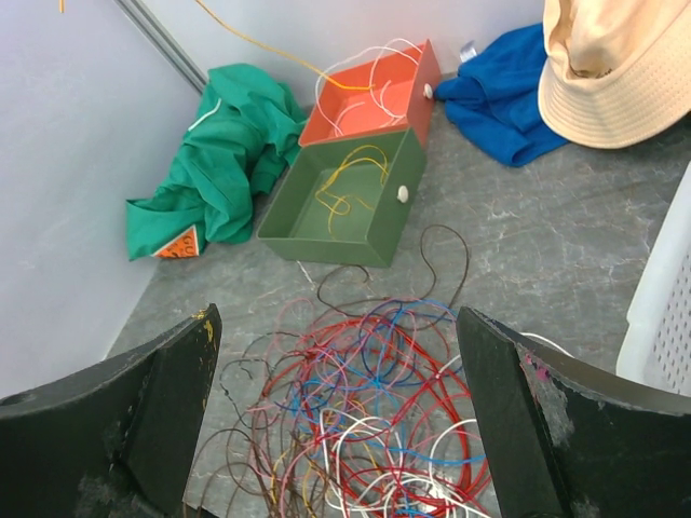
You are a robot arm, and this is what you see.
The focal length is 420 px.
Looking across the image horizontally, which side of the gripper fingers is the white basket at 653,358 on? Right
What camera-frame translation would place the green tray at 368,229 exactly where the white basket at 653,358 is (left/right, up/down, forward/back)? Right 16.9 cm, down 9.8 cm and back 22.3 cm
